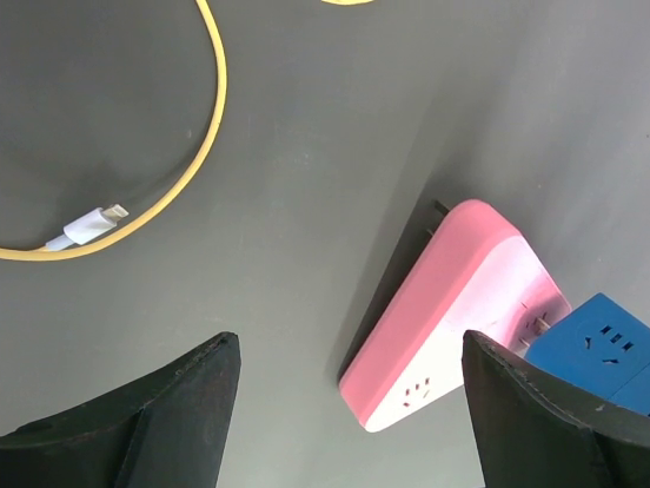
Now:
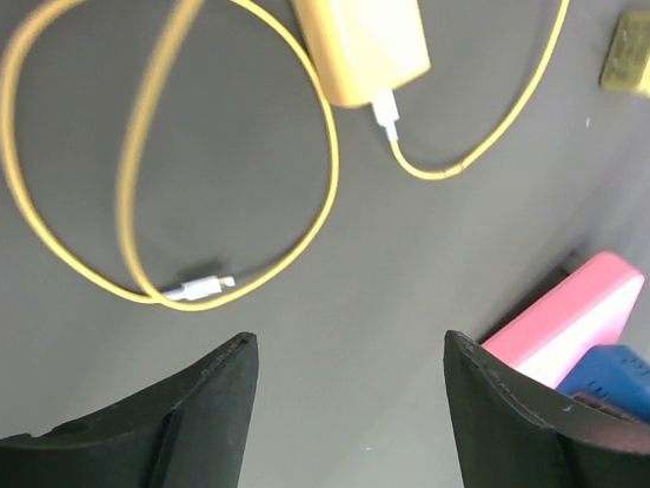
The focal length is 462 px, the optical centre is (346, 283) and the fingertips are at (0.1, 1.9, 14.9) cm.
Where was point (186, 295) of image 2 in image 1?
[74, 239]
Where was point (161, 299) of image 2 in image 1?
[45, 253]
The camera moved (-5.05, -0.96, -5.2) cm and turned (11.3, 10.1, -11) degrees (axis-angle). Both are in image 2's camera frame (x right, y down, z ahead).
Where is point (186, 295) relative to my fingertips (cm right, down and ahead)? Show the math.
Match in image 1: (74, 239)
Lens distortion: small
Corrected for the turn = (74, 239) rotated by (-11.3, -10.1, 11) degrees = (-39, 264)
Shift in x = -39 - 186 = -225 px
Pixels from centre = -39 - 346 = -385 px
Depth = (focal length * move right - pixels from centre * move ahead) / shift = (462 * (-5.05) - (-385) * (-5.2)) / (-225) = (-2333.1 - 2002) / (-225) = -4335.1 / (-225) = 19.3 cm
Right of the camera = (x - centre x) * depth / focal length = (186 - 346) * 19.3 / 462 = -6.7 cm
Down from the camera = (y - centre y) * depth / focal length = (295 - 283) * 19.3 / 462 = 0.5 cm
Offset = (right, down, depth) - fingertips = (-6.7, 0.5, 19.3) - (0.1, 1.9, 14.9) = (-6.8, -1.4, 4.4) cm
Would closing now pinch that exact spot? no
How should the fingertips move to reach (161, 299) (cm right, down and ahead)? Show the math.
Match in image 1: (45, 253)
Lens distortion: small
Corrected for the turn = (45, 253) rotated by (-11.3, -10.1, 11) degrees = (-80, 273)
Shift in x = -80 - 161 = -241 px
Pixels from centre = -80 - 346 = -426 px
Depth = (focal length * move right - pixels from centre * move ahead) / shift = (462 * (-5.05) - (-426) * (-5.2)) / (-241) = (-2333.1 - 2215.2) / (-241) = -4548.3 / (-241) = 18.9 cm
Right of the camera = (x - centre x) * depth / focal length = (161 - 346) * 18.9 / 462 = -7.6 cm
Down from the camera = (y - centre y) * depth / focal length = (299 - 283) * 18.9 / 462 = 0.7 cm
Offset = (right, down, depth) - fingertips = (-7.6, 0.7, 18.9) - (0.1, 1.9, 14.9) = (-7.7, -1.2, 4.0) cm
Would closing now pinch that exact spot? no
